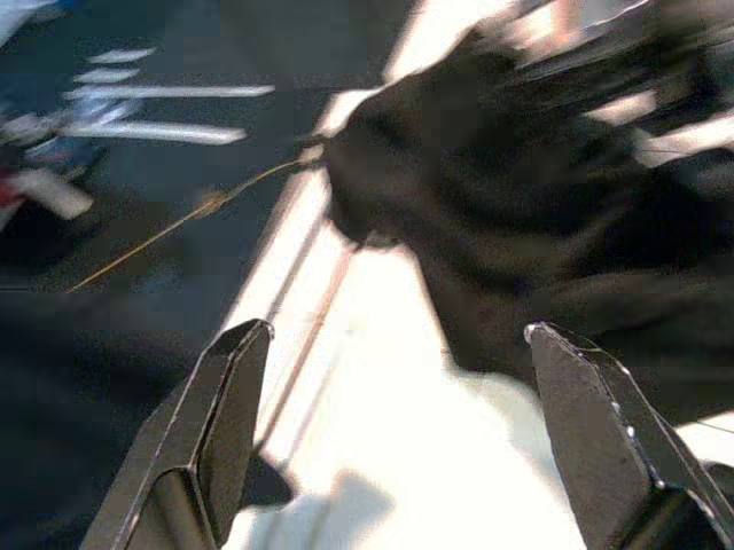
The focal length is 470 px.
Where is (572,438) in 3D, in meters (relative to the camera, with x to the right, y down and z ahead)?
(0.038, 0.031, 0.088)

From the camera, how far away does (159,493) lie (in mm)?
65

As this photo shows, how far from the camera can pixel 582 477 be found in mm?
83

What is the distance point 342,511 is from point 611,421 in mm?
923

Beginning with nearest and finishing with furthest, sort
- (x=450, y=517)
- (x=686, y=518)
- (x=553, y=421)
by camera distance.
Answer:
(x=686, y=518), (x=553, y=421), (x=450, y=517)

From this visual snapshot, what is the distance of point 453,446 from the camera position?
0.88 meters

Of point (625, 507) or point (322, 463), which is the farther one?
point (322, 463)

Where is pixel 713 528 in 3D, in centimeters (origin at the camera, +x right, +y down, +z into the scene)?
(4.5, 3.4, 6.1)

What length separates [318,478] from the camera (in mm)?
922

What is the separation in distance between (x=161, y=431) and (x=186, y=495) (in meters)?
0.01

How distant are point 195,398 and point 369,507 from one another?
2.954ft

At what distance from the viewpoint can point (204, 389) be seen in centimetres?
8.0

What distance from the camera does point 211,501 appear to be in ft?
0.23

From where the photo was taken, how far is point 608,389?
0.261 ft

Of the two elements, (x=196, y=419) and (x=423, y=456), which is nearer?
(x=196, y=419)

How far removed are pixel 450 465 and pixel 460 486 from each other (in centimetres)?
3.9

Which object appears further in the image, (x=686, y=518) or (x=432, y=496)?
(x=432, y=496)

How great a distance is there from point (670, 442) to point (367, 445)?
91.1cm

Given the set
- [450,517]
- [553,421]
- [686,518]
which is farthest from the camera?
[450,517]

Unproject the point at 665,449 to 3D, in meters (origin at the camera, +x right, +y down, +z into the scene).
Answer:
(0.043, 0.026, 0.068)

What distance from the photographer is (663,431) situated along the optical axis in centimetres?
7.0

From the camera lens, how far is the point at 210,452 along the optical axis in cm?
7.1
